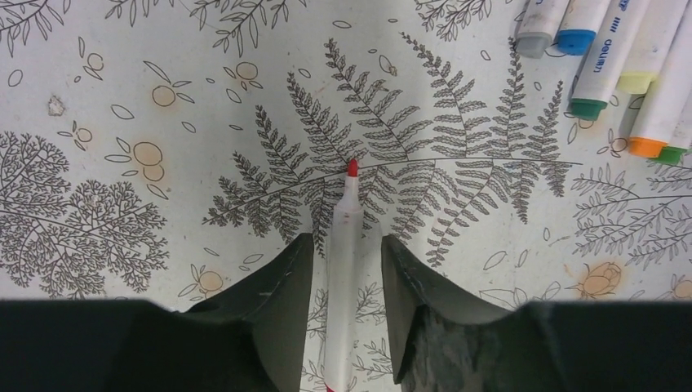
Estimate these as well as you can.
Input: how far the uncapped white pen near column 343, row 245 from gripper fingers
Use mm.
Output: 4
